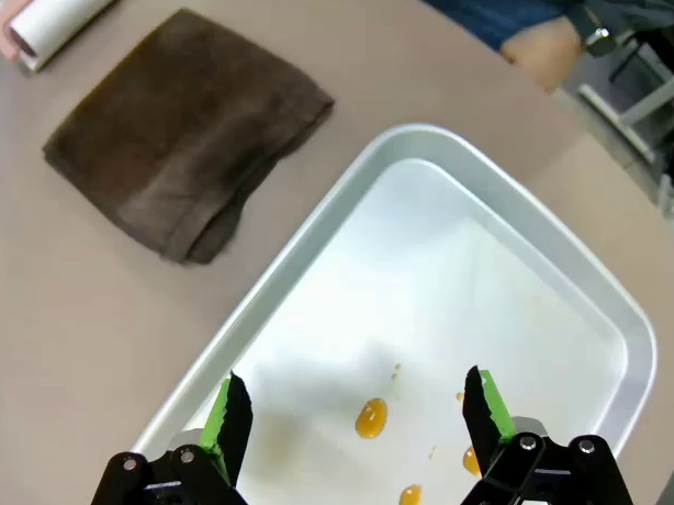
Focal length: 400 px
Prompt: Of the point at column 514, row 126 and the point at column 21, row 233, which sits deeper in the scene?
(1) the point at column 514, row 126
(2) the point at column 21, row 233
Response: 1

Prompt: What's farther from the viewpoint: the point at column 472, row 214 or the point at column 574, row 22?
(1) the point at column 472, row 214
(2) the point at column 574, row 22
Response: 2

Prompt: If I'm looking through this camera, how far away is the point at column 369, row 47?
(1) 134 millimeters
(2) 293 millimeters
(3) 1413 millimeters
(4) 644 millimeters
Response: 2

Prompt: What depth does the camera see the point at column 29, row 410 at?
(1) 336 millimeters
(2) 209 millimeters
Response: 2

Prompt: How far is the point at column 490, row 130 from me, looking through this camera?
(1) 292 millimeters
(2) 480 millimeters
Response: 1

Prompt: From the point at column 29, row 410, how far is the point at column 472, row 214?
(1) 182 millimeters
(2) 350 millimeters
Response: 2

